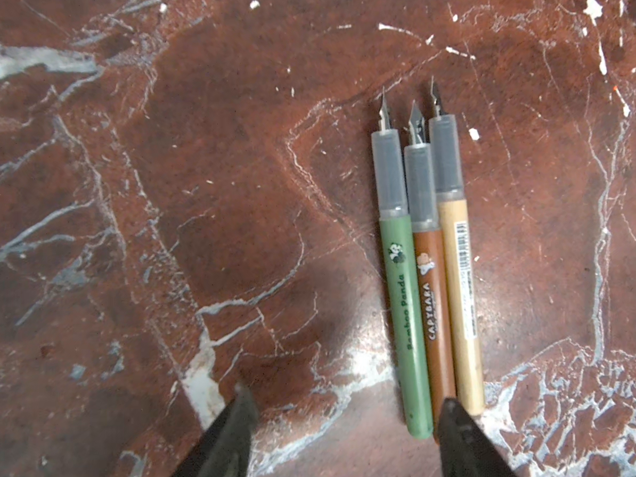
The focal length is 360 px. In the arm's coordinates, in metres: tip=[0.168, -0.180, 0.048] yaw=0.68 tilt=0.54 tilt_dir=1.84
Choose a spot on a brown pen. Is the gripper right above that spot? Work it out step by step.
Brown pen: at (429, 245)
Where the gripper would land: (313, 362)
Error right in the image ~ 0.043 m
Error up in the image ~ 0.041 m
Image right, in the arm's axes = (cos(yaw), sin(yaw)) = (cos(0.68), sin(0.68)) = (0.778, 0.629)
Image up, in the arm's axes = (-sin(yaw), cos(yaw)) = (-0.629, 0.778)
Move = error right * image right + error up * image up = 0.043 * (0.778, 0.629) + 0.041 * (-0.629, 0.778) = (0.008, 0.059) m
New position = tip + move = (0.168, -0.180) + (0.008, 0.059) = (0.176, -0.121) m
Distance to move = sqrt(0.008**2 + 0.059**2) = 0.060 m
Lined up (within 0.02 m)? 0.060 >= 0.02, so no
